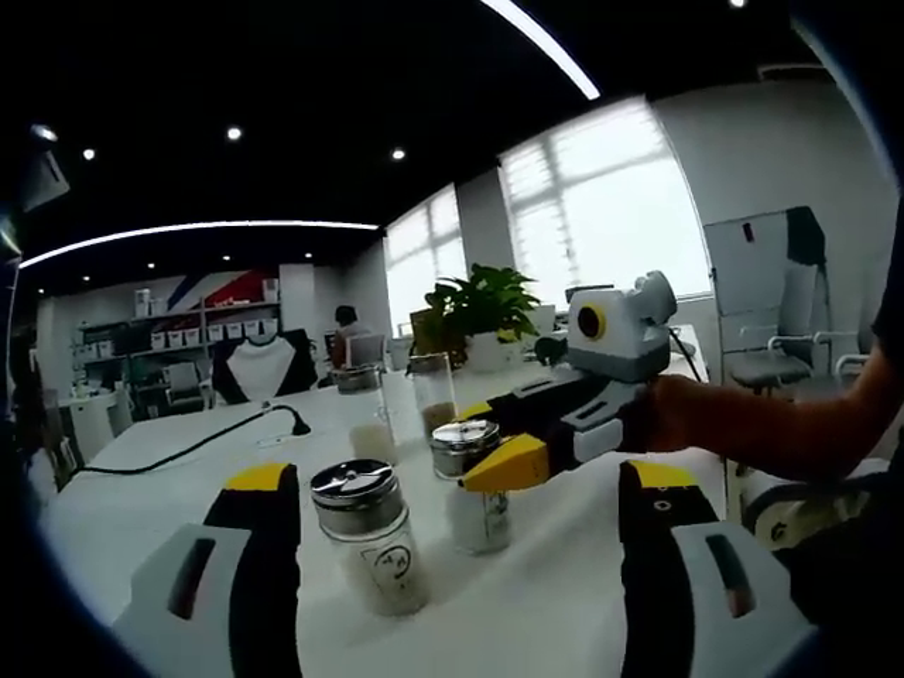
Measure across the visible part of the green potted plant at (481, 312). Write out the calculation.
Real size ~ 34.0 cm
Opposite edges: (450, 345), (520, 274)
Apparent size = sqrt((520 - 450)**2 + (345 - 274)**2) = 100 px
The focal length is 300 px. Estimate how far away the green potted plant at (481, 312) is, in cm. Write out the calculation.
Depth = focal length * real size / apparent size = 300 * 34.0 / 100 = 102.0 cm
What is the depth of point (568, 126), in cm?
211.6
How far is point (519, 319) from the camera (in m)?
1.006
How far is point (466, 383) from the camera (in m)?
0.824
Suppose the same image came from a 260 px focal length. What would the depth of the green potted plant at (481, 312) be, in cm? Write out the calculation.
Depth = focal length * real size / apparent size = 260 * 34.0 / 100 = 88.4 cm
